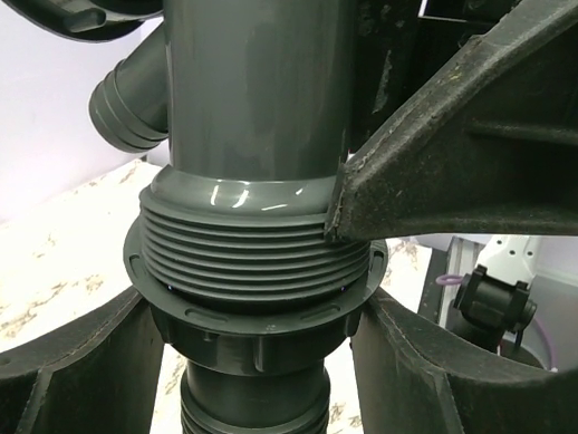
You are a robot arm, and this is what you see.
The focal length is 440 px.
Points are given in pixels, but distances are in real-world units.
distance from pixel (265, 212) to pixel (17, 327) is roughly 61.3 cm
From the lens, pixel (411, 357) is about 8.0 cm away.
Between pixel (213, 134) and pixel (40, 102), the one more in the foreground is pixel (213, 134).
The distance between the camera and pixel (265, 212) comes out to 9.1 cm.
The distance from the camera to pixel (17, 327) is 56.6 cm.
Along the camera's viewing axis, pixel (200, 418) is 12.1 cm out.
